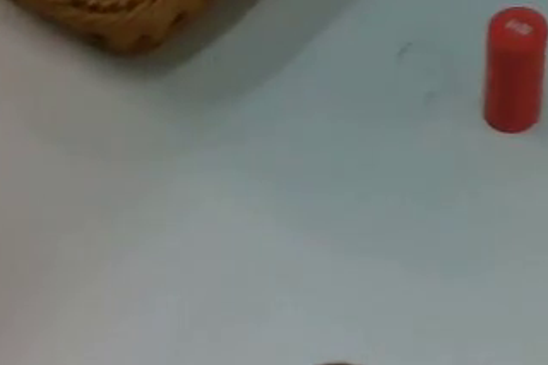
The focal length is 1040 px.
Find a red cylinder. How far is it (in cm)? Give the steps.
Pixel: (518, 29)
Edge pixels: (487, 66), (543, 73)
Size in the image = √((543 - 487)² + (73 - 66)²) = 56 px
Real size ≈ 2.6 cm
Depth = focal length × real size / size in the image = 1040 × 2.6 / 56 = 48.3 cm
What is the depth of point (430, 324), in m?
0.441
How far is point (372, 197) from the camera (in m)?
0.487
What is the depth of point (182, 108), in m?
0.528
